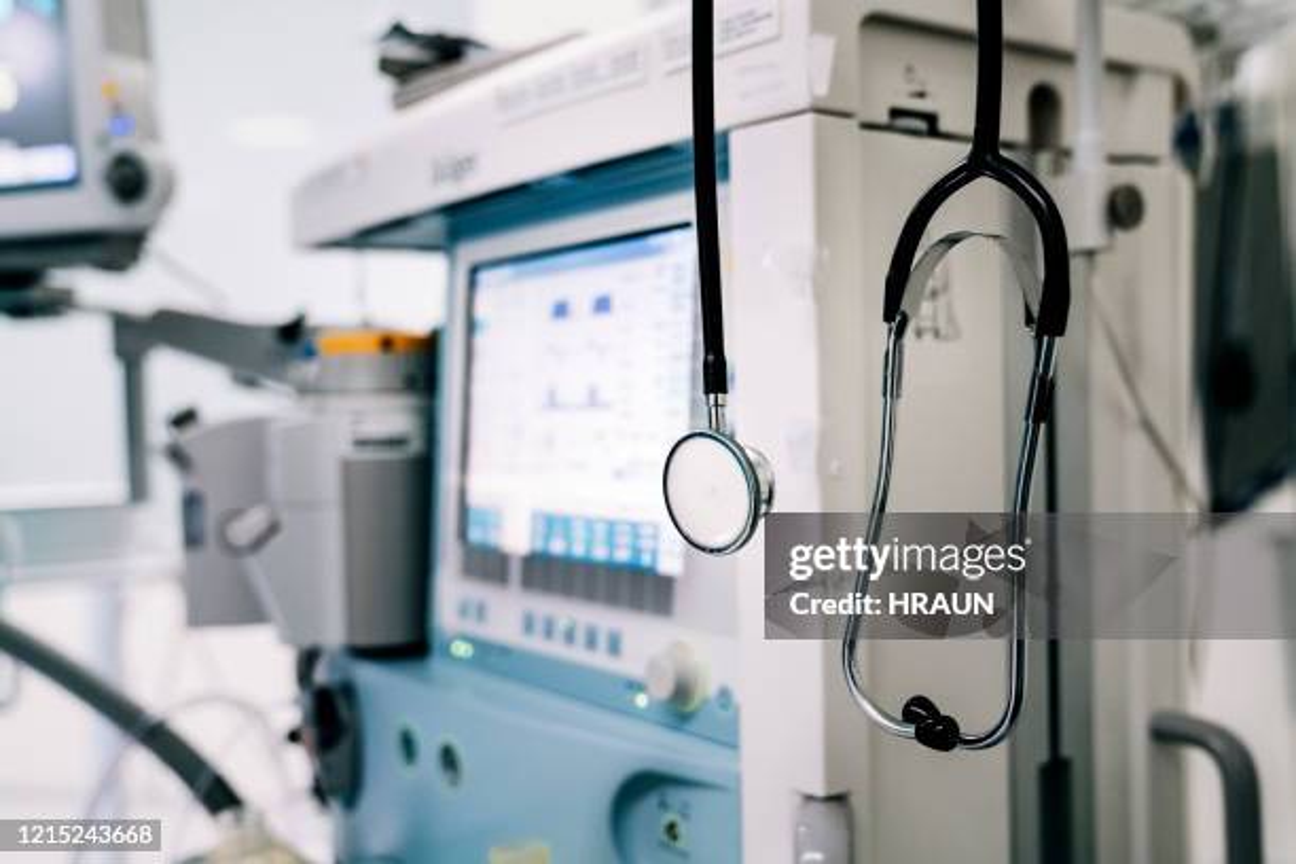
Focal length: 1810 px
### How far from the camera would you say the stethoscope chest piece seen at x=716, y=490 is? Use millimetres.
About 760 mm.

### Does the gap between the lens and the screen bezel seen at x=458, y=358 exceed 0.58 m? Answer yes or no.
Yes.

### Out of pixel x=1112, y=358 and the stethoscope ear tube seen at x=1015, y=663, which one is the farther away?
Pixel x=1112, y=358, by depth.

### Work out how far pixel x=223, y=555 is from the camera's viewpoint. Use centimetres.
I'd estimate 116.9 cm.

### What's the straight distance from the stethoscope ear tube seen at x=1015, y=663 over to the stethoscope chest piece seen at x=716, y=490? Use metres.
Best guess: 0.142 m.

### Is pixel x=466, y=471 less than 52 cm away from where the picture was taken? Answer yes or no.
No.

